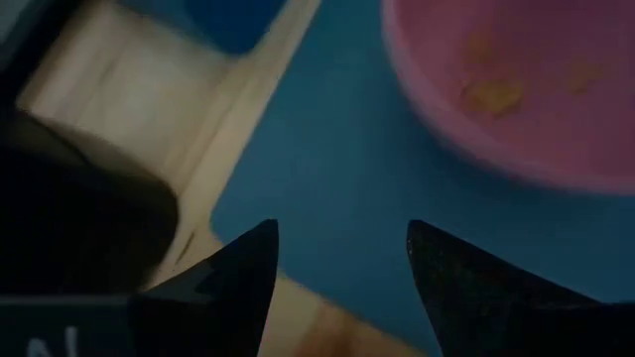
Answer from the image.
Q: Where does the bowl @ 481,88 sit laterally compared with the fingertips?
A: Right: 7.7 centimetres
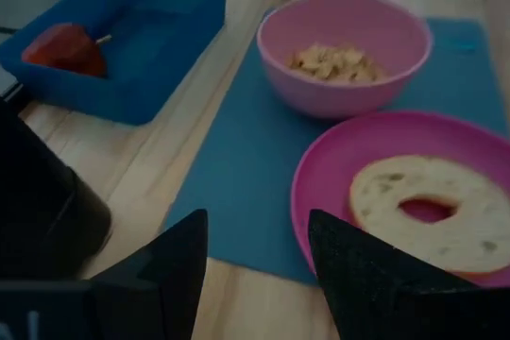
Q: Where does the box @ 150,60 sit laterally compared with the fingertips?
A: Left: 9.4 centimetres
